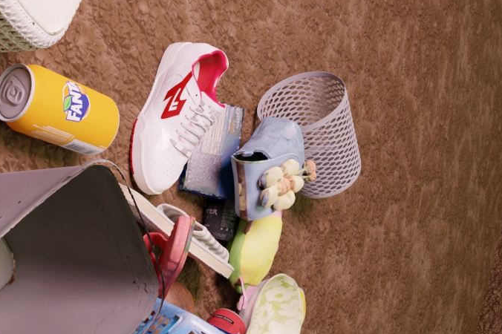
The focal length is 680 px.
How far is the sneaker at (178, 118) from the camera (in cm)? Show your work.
Edges: (208, 44), (145, 194)
Real size across the line of sight ≈ 23.6 cm
Apparent size = √((208 − 145)² + (194 − 44)²) = 163 px
Distance = focal length × real size ÷ apparent size = 680 × 23.6 ÷ 163 = 98.5 cm
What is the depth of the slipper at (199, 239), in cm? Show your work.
Edges: (120, 187), (233, 268)
Real size across the line of sight ≈ 20.2 cm
Apparent size = √((233 − 120)² + (268 − 187)²) = 139 px
Distance = focal length × real size ÷ apparent size = 680 × 20.2 ÷ 139 = 98.8 cm
